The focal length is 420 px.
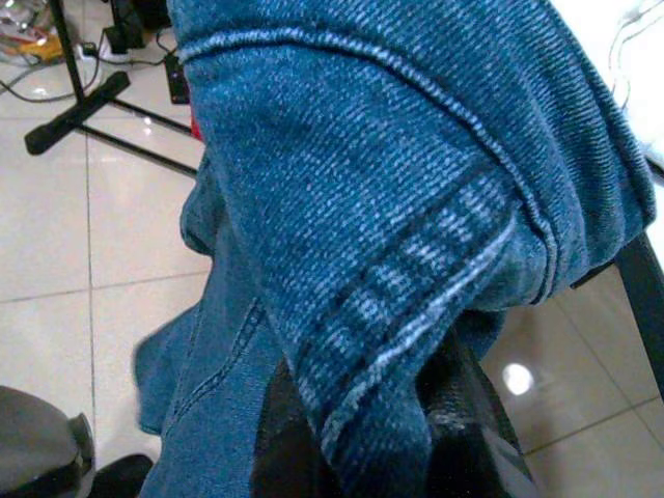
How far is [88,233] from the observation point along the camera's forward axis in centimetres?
88.6

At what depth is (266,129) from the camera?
6.6 centimetres

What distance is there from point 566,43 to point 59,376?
89.3 cm

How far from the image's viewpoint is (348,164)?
6.2 cm

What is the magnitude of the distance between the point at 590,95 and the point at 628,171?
0.059 ft

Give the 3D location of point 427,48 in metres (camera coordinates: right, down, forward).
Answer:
(0.015, -0.030, 0.062)

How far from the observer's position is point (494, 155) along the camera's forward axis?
0.065 m

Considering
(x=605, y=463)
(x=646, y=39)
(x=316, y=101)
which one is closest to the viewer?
(x=316, y=101)

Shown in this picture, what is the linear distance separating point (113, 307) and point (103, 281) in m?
0.063

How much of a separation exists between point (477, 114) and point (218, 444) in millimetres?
108

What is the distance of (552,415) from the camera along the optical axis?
873mm

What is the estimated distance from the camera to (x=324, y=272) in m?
0.062

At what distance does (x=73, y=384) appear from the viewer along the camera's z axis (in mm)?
740

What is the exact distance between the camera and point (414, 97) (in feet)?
0.209

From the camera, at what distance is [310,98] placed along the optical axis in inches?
2.49

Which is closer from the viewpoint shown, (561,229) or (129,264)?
(561,229)

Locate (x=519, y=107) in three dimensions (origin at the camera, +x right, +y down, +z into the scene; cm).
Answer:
(3.0, -2.2, 6.6)

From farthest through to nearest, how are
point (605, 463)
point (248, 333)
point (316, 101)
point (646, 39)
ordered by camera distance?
point (605, 463) → point (646, 39) → point (248, 333) → point (316, 101)

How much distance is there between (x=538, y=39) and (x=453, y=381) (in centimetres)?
5.6

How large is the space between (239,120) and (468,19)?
0.039m

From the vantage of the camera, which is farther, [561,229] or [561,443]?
[561,443]

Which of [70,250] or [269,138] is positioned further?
[70,250]

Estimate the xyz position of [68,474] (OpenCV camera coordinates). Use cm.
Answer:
(-24.0, 21.1, 38.9)
